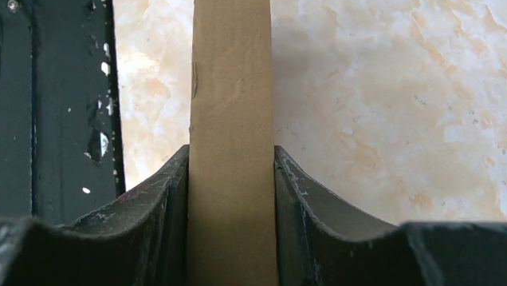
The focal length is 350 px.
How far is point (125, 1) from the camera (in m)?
0.293
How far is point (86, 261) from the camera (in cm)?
4.5
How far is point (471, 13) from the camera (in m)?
0.277
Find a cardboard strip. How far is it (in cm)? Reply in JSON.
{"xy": [232, 220], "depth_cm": 11.4}
